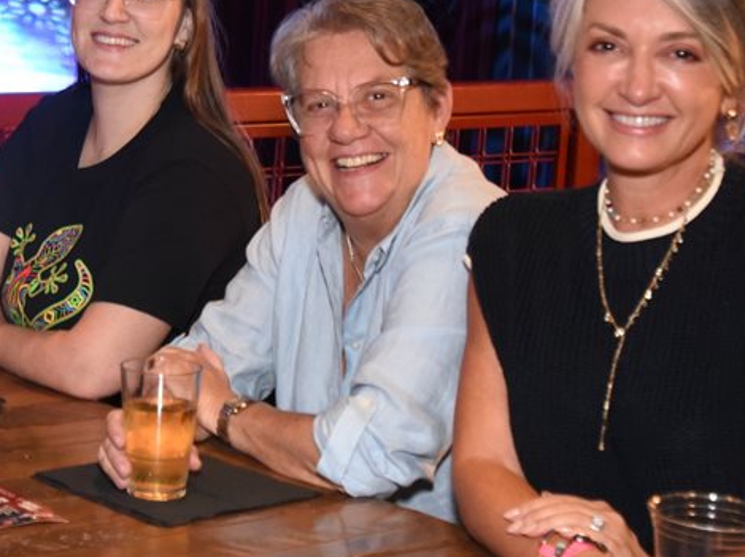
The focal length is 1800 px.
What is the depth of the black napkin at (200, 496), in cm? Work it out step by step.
Edge pixels: (35, 477), (323, 496)
True size ≈ 34.5 cm
Size in pixels = √((323 - 35)² + (496 - 477)²) = 289 px
Depth = focal length × true size / size in pixels = 1800 × 34.5 / 289 = 214.9 cm
